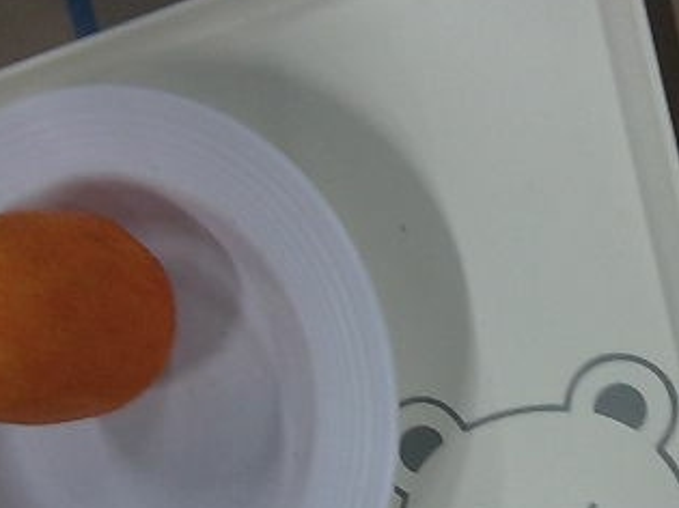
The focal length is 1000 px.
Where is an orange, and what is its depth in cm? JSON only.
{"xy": [50, 313], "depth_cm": 31.8}
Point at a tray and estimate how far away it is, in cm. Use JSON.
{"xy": [447, 65], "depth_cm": 33.1}
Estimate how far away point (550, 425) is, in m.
0.324
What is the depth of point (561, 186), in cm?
32.1
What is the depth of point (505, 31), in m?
0.325
